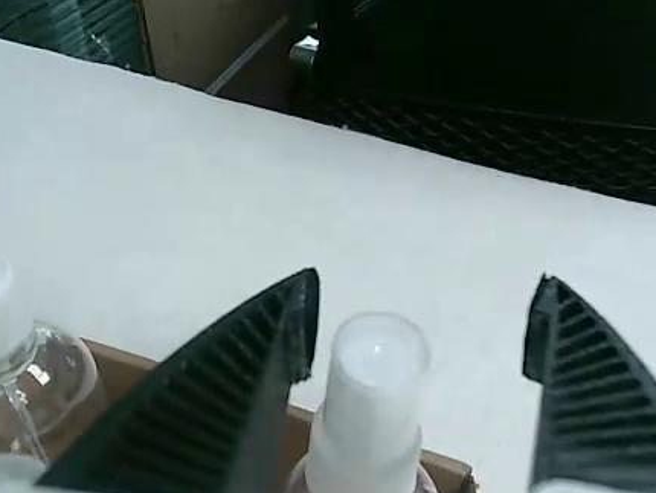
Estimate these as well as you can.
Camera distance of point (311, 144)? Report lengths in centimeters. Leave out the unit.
43.3
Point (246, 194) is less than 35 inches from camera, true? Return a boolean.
True
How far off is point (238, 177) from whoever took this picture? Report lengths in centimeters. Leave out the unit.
40.6
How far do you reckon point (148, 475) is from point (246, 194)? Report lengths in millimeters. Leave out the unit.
312
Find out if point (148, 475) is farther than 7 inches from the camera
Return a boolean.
False
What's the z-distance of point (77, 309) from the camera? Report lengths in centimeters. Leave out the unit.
32.6
